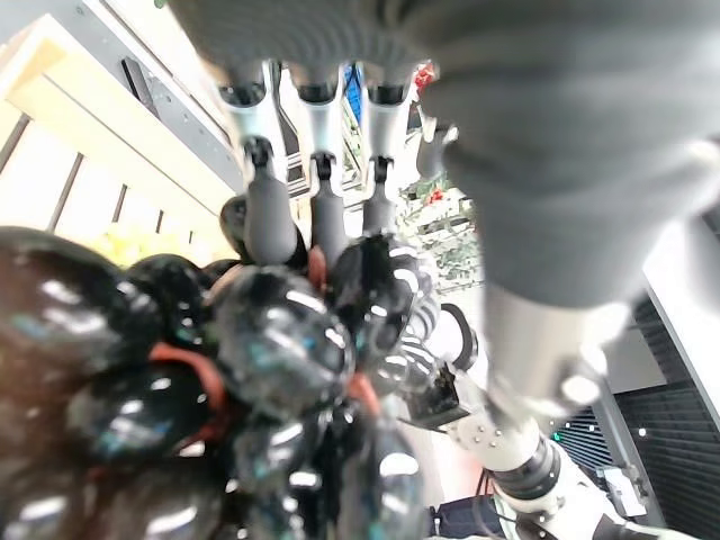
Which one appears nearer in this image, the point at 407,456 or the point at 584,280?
the point at 584,280

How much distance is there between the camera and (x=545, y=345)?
73 millimetres

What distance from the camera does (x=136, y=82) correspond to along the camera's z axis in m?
0.67

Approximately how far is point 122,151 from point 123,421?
22.52 inches

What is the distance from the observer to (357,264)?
0.11m

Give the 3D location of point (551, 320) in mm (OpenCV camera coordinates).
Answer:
(35, 6, 67)

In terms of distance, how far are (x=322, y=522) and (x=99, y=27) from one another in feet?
2.87

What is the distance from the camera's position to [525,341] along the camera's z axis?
0.07 m

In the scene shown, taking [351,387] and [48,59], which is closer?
[351,387]

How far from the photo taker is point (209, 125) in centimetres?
87.1

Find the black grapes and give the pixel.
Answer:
[280, 325]

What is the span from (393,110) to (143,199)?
23.13 inches

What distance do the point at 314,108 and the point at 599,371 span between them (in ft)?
0.40

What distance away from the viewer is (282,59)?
0.250ft

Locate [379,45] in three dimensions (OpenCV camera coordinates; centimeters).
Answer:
(0.3, -4.7, 6.8)

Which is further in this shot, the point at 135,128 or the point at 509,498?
the point at 135,128

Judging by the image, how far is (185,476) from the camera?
80mm

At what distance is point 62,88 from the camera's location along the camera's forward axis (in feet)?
1.35
